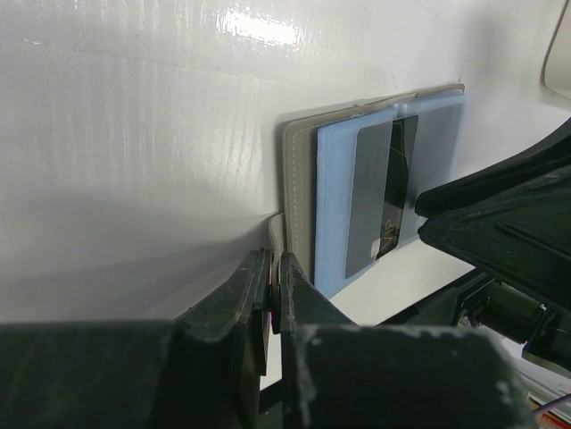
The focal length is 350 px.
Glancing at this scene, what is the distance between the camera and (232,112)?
12.5cm

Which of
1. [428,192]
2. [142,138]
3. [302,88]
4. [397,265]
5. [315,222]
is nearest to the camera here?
[142,138]

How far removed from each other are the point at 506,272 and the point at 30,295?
7.61 inches

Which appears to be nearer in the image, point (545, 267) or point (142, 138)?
point (142, 138)

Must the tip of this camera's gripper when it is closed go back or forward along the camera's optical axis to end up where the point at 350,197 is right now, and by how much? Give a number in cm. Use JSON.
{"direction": "forward", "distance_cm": 2.2}

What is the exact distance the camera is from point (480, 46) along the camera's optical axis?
23.0 cm

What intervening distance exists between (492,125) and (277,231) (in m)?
0.235

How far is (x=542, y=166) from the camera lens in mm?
188

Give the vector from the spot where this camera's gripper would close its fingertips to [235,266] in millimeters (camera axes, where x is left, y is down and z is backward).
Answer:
(19, 5, -2)

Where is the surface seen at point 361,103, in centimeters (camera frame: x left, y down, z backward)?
(-3.5, -5.6, -17.0)

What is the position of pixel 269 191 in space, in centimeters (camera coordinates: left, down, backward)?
(0.8, -1.1, -15.0)

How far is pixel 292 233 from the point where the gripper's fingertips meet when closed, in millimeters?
13

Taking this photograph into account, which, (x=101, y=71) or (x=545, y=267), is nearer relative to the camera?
(x=101, y=71)

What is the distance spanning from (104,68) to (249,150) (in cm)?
5.6

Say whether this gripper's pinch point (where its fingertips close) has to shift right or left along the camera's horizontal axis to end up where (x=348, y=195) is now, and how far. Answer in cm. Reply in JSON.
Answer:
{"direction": "right", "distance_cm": 3.3}

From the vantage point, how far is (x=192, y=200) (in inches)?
4.98

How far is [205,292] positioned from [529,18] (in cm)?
31.1

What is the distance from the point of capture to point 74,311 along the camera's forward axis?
0.367 feet

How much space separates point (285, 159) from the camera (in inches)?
5.63

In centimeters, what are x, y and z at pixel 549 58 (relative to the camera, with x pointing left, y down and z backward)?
(-24.2, -14.8, -32.1)

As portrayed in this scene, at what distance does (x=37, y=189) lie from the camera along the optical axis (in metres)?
0.094

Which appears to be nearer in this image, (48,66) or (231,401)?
(231,401)

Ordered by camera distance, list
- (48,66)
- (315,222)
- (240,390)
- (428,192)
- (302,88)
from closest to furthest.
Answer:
1. (240,390)
2. (48,66)
3. (302,88)
4. (315,222)
5. (428,192)

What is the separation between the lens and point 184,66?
0.108 m

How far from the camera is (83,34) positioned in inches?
3.48

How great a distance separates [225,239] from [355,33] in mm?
105

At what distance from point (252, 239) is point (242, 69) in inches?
2.69
